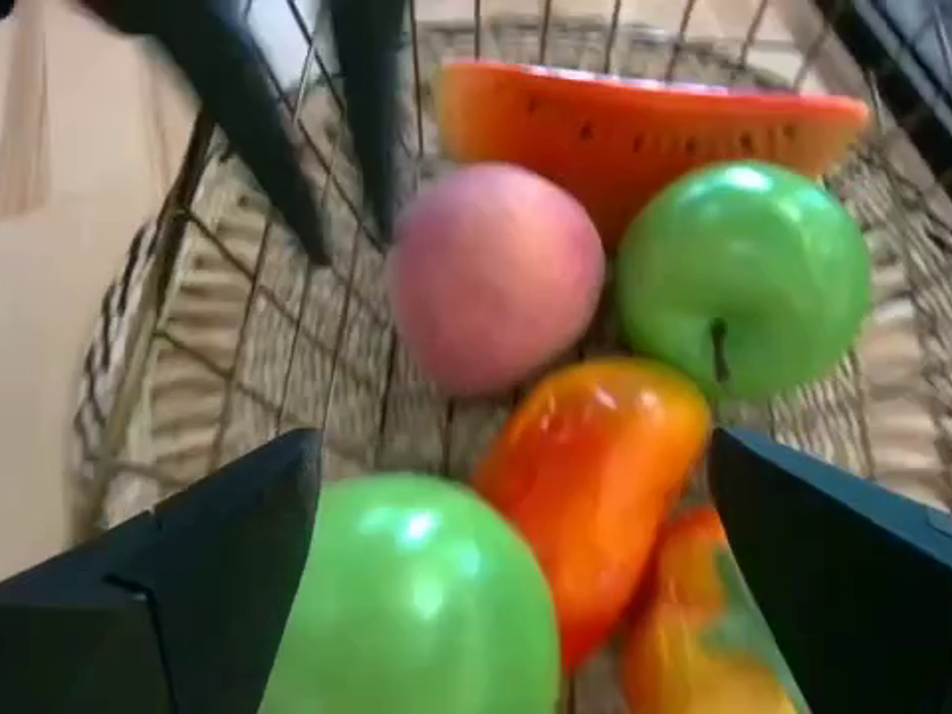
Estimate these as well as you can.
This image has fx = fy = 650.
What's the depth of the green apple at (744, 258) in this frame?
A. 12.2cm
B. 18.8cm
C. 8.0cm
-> B
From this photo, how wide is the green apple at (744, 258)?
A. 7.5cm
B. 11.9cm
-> A
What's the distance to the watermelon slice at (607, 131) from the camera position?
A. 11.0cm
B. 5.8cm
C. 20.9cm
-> C
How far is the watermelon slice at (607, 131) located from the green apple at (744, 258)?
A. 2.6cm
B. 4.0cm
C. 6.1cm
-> C
